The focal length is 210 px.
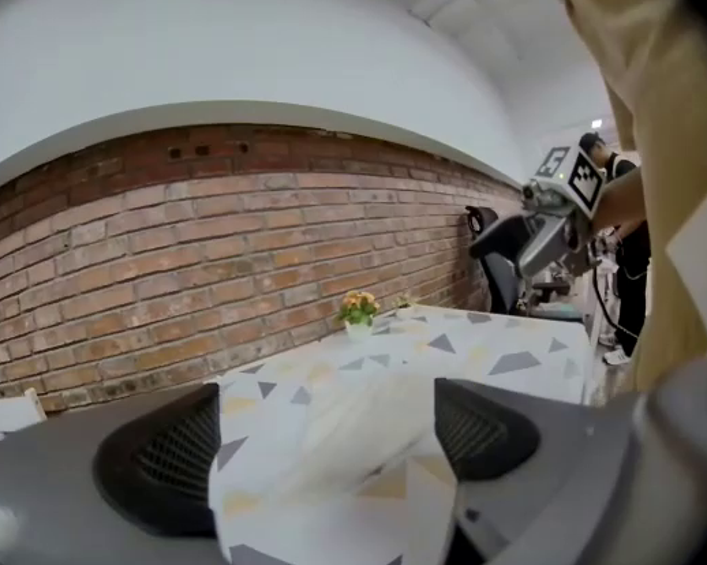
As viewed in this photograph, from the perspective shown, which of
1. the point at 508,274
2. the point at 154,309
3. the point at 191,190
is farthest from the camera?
the point at 508,274

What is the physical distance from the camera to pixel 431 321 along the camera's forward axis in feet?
2.068

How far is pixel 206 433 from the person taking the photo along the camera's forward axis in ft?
0.189

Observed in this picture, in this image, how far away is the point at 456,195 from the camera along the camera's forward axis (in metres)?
1.108

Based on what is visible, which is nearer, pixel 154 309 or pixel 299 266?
pixel 154 309

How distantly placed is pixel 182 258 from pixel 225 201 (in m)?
0.191

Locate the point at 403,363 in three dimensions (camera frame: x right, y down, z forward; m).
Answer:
(0.111, 0.175, 0.427)

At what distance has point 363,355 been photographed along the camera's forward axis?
1.613ft

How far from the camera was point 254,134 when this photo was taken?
1.619ft

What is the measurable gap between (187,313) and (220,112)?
523 mm

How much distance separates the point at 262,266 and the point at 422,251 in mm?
683

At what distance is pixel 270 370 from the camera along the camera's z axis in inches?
18.40

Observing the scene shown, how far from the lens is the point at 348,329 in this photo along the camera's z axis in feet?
1.852

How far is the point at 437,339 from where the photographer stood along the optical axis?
0.506 meters

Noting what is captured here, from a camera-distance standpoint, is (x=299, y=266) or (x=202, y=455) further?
(x=299, y=266)

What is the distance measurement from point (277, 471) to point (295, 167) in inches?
28.39

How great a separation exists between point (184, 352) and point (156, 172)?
48.5 centimetres

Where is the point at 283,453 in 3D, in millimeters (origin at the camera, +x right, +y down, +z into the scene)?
(-91, 240, 223)

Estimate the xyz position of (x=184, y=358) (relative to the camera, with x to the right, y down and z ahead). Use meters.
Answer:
(-0.427, 0.198, 0.401)

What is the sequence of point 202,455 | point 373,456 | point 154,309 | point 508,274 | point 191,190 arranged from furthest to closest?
point 508,274 → point 191,190 → point 154,309 → point 373,456 → point 202,455

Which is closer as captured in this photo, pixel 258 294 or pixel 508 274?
pixel 258 294

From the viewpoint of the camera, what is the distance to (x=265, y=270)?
20.85 inches

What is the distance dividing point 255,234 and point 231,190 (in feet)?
0.466
